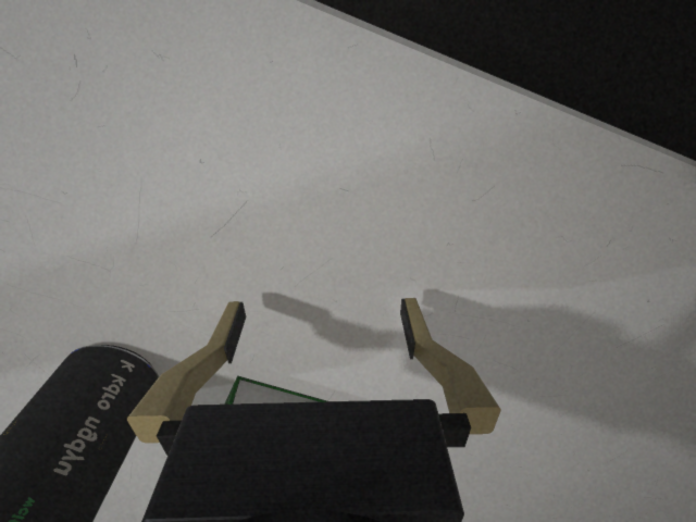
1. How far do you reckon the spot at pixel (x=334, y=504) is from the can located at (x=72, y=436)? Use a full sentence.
The estimated distance from the can located at (x=72, y=436) to the spot at pixel (x=334, y=504) is 0.142 meters.
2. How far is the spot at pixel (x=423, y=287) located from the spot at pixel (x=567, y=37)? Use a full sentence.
The estimated distance from the spot at pixel (x=567, y=37) to the spot at pixel (x=423, y=287) is 1.079 meters.
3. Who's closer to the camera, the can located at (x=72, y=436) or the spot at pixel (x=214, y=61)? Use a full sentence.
In this photo, of the can located at (x=72, y=436) and the spot at pixel (x=214, y=61), the one closer to the camera is the spot at pixel (x=214, y=61).
